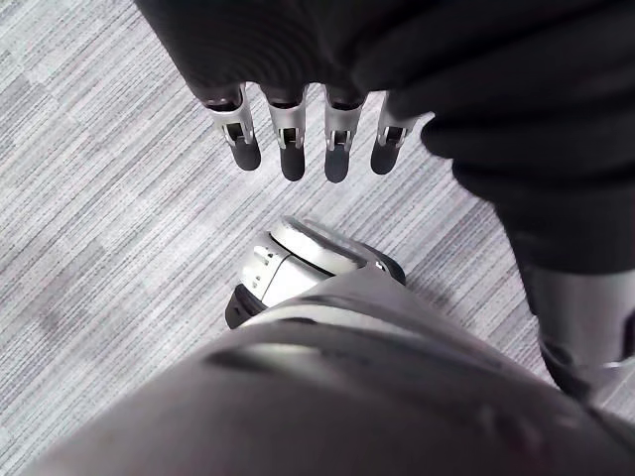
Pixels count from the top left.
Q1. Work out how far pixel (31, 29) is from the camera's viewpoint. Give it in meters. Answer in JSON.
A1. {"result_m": 0.552}

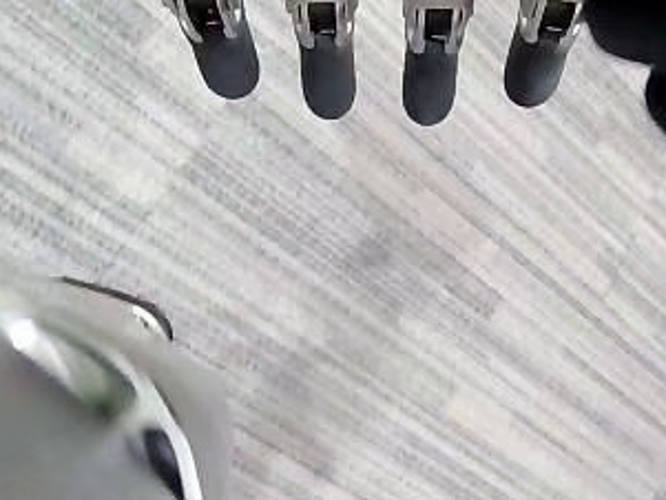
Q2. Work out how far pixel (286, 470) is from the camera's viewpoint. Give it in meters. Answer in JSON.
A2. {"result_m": 0.631}

